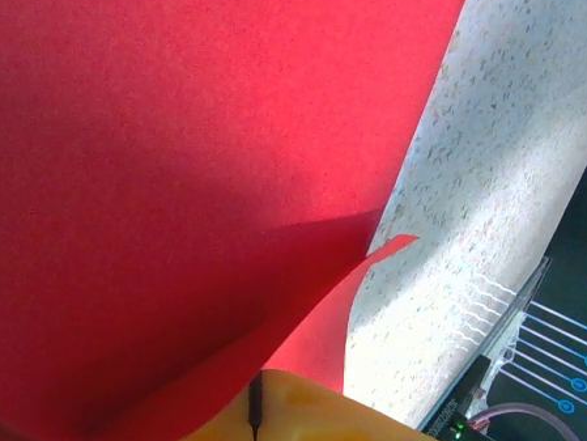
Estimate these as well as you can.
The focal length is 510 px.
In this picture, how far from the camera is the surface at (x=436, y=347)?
Roughly 10 in.
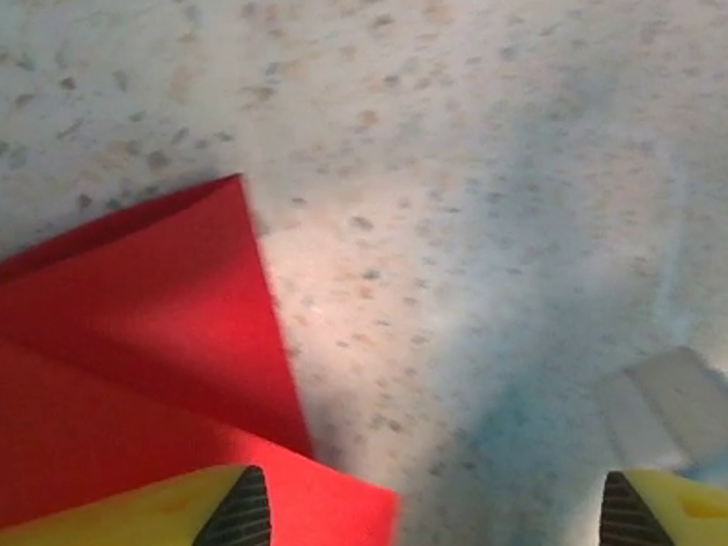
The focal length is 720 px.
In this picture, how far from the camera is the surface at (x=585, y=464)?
Roughly 9 in.
